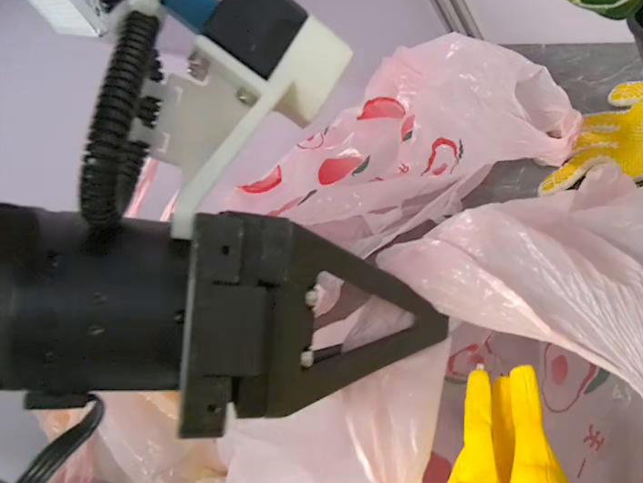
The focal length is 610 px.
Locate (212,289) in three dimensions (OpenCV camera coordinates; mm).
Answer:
(-29, 14, 198)

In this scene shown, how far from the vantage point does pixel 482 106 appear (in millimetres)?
607

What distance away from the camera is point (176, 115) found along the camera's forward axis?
221mm

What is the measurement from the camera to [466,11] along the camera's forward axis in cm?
85.4

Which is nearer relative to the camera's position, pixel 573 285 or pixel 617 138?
pixel 573 285

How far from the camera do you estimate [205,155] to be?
8.78 inches

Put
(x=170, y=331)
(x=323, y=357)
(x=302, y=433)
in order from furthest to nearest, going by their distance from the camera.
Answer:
(x=302, y=433) > (x=323, y=357) > (x=170, y=331)

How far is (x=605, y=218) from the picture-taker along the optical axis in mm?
237

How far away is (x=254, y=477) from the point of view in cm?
27.2

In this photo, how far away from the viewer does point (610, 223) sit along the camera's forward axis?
23.5cm

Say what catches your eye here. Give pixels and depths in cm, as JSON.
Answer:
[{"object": "pink plastic bag", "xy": [627, 297], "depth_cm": 20.1}]

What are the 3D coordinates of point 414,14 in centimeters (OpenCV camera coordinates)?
(13.4, -28.9, 86.4)

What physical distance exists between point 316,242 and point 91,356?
71 mm

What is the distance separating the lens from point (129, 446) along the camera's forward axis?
0.520 meters

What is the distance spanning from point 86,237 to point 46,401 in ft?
0.162

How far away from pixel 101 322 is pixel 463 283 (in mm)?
118

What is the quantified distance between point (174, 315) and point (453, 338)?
11.3cm

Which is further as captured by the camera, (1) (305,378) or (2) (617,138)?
(2) (617,138)
